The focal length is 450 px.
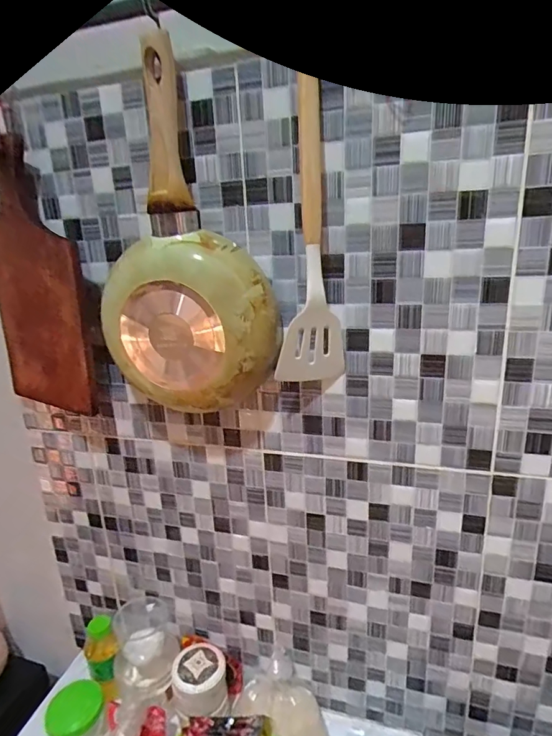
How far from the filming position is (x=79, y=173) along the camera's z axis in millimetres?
483

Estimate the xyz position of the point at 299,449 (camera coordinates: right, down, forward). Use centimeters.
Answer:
(2.7, 9.4, 51.6)

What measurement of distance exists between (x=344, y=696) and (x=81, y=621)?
0.422 metres

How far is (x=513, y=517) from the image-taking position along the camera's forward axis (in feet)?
1.530

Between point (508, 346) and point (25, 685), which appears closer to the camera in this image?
point (508, 346)

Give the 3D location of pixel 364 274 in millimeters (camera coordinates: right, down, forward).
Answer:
(86, -91, 434)

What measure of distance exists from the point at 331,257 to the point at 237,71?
7.36 inches

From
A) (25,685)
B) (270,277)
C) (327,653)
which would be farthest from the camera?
(25,685)

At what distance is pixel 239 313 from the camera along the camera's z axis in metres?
0.424

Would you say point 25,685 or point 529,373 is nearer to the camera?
point 529,373

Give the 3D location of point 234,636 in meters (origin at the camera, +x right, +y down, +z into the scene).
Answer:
(-0.060, 0.387, 0.646)

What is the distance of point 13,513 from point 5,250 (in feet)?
1.722

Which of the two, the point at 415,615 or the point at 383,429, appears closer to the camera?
the point at 383,429

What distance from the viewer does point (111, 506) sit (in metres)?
0.631

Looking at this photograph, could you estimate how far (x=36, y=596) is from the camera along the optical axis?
93.7cm

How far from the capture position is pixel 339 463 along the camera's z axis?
0.505 m

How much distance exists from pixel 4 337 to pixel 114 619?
0.425 m

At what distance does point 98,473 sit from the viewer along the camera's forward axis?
62.1cm

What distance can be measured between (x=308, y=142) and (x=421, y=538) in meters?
0.427

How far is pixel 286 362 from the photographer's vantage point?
444 millimetres

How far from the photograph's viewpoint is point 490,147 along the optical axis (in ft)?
1.222

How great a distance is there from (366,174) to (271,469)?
336mm

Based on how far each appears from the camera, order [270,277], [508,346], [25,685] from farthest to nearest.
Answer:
[25,685], [270,277], [508,346]
